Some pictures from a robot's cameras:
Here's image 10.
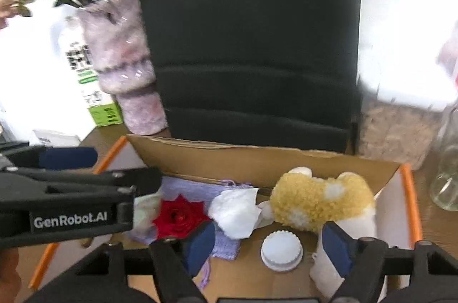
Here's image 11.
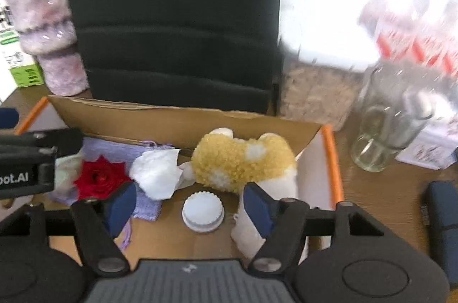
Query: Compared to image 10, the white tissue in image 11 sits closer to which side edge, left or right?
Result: left
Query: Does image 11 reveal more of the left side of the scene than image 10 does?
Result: no
